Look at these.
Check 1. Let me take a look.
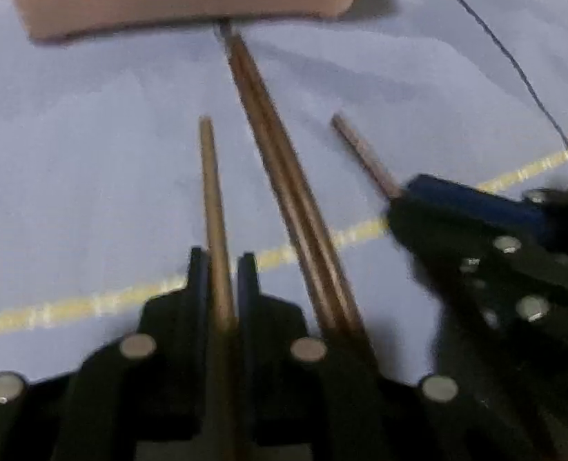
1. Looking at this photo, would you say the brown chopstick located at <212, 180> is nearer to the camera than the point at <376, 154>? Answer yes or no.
Yes.
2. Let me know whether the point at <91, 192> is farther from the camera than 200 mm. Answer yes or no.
No.
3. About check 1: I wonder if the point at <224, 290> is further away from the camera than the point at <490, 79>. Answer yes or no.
No.
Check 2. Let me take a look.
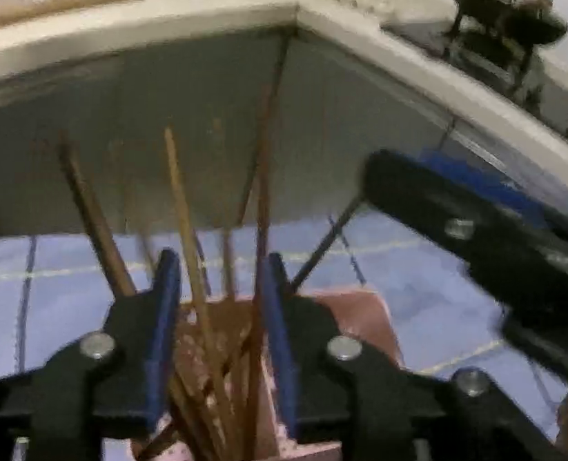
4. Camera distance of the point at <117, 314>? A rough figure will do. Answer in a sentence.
The point at <117, 314> has a depth from the camera of 92 mm.
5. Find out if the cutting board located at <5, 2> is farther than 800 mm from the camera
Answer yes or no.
No.
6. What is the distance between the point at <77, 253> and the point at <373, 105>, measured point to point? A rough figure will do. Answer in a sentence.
The segment joining the point at <77, 253> and the point at <373, 105> has a length of 590 mm.
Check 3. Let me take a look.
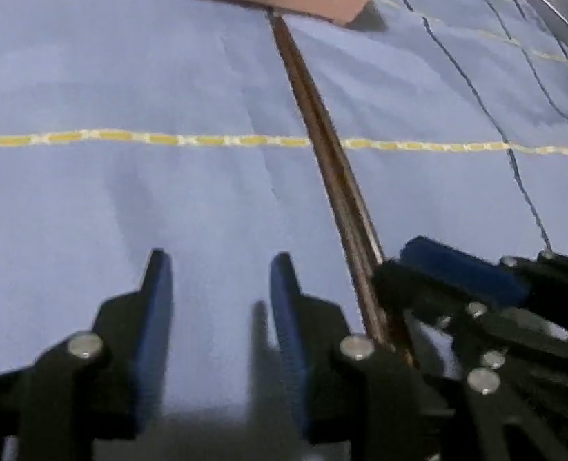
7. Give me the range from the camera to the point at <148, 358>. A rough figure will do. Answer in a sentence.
The point at <148, 358> lies at roughly 86 mm from the camera.
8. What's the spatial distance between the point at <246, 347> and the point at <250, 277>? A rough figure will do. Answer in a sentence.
Between the point at <246, 347> and the point at <250, 277>, the distance is 27 mm.
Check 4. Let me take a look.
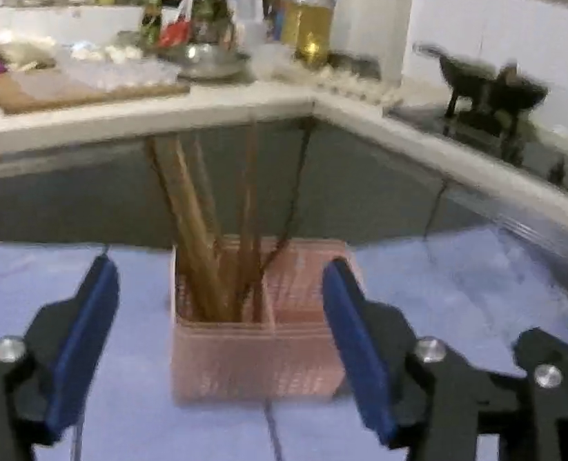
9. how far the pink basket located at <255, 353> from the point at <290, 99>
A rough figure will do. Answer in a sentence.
The point at <290, 99> lies at a distance from the pink basket located at <255, 353> of about 732 mm.
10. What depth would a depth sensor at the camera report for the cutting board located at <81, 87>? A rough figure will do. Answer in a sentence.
Relative to the camera, the cutting board located at <81, 87> sits at a depth of 700 mm.
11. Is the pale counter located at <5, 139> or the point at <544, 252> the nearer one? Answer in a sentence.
Of the point at <544, 252> and the pale counter located at <5, 139>, the one nearer the lens is the pale counter located at <5, 139>.
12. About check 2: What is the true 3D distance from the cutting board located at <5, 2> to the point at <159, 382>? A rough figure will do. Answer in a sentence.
A straight line from the cutting board located at <5, 2> to the point at <159, 382> would be 615 mm long.
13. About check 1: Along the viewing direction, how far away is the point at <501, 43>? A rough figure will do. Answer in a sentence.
The z-distance from the camera to the point at <501, 43> is 215 mm.
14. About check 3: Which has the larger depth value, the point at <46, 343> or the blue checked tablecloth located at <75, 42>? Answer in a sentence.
Ranking the point at <46, 343> and the blue checked tablecloth located at <75, 42> by depth, the farther comes out as the blue checked tablecloth located at <75, 42>.
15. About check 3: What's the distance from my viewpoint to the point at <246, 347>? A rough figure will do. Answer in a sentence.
Seen from the camera, the point at <246, 347> lies at a depth of 146 mm.
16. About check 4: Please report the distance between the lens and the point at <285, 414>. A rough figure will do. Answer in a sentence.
The point at <285, 414> lies at roughly 365 mm from the camera.
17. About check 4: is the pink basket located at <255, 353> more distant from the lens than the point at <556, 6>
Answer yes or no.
No.
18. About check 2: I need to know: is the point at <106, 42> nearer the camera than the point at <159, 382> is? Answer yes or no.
No.
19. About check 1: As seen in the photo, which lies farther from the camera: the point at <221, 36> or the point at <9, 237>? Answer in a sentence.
Of the two, the point at <221, 36> and the point at <9, 237>, the farther is the point at <221, 36>.
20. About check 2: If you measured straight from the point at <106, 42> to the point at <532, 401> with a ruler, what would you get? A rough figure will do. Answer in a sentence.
Going straight from the point at <106, 42> to the point at <532, 401> covers 684 mm.
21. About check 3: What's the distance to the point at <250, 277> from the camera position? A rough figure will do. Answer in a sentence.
The distance between the lens and the point at <250, 277> is 158 mm.
